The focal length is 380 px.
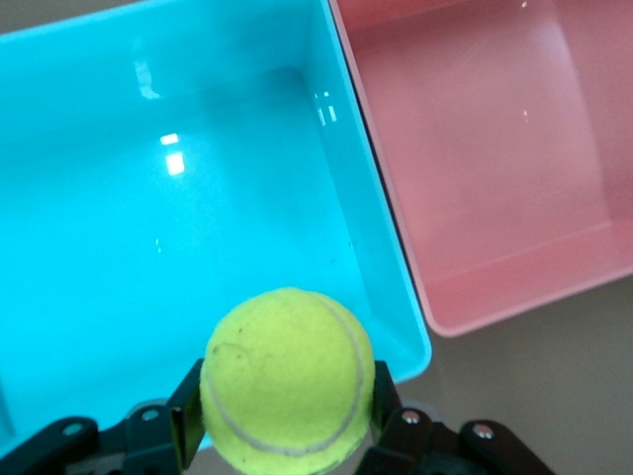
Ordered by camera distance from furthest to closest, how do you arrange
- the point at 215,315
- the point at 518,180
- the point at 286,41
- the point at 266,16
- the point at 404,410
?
the point at 518,180 > the point at 215,315 > the point at 286,41 > the point at 266,16 > the point at 404,410

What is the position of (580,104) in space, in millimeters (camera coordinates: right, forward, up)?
(229, 332, 118)

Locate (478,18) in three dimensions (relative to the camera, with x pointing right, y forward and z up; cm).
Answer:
(13.7, 32.6, 19.0)

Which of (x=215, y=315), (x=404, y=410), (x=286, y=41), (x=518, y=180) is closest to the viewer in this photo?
(x=404, y=410)

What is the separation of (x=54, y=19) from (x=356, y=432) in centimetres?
36.8

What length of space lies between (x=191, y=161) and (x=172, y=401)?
0.222 m

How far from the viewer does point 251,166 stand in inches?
12.18

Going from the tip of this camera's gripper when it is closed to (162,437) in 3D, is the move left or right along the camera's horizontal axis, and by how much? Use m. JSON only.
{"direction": "left", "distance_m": 0.032}

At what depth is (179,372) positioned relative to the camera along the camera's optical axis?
0.302 meters

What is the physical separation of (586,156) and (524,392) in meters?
0.212

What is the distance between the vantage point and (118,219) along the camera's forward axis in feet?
0.989

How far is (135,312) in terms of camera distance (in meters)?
0.302

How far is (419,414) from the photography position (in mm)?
113

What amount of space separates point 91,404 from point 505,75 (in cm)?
43.5

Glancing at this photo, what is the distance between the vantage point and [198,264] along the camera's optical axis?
0.306 meters

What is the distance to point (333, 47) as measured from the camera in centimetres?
21.6

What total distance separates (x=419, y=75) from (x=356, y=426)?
0.947 ft

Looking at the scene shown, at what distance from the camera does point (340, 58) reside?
215mm

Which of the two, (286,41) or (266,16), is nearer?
(266,16)

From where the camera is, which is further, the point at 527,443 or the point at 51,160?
the point at 527,443

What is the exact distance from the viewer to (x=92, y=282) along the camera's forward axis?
0.300 meters

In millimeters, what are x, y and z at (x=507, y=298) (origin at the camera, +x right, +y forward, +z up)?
(133, 268, -42)

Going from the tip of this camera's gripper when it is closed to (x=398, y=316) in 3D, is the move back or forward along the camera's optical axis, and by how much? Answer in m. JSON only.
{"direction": "forward", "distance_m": 0.082}

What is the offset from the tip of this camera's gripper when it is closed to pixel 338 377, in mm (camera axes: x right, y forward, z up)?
(17, -37, 14)

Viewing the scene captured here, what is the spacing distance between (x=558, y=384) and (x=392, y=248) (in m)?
0.231

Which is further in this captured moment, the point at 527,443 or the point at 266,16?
the point at 527,443

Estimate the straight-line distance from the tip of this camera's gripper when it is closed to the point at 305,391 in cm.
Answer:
4.2
